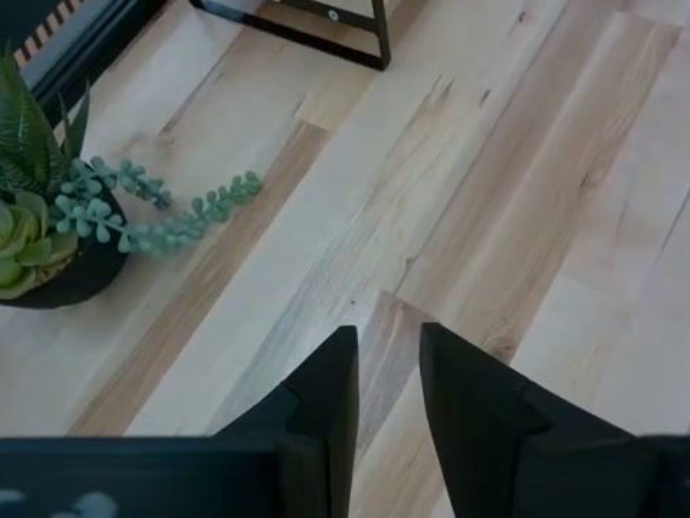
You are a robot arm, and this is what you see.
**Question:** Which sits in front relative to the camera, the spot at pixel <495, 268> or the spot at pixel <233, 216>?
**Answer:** spot at pixel <495, 268>

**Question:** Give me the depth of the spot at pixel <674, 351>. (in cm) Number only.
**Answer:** 24.4

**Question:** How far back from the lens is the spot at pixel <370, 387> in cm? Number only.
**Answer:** 26.7

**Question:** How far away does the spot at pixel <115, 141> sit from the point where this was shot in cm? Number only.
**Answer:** 37.6

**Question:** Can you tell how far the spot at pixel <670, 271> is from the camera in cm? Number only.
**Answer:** 26.0

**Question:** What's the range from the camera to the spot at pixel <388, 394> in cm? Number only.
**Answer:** 26.3

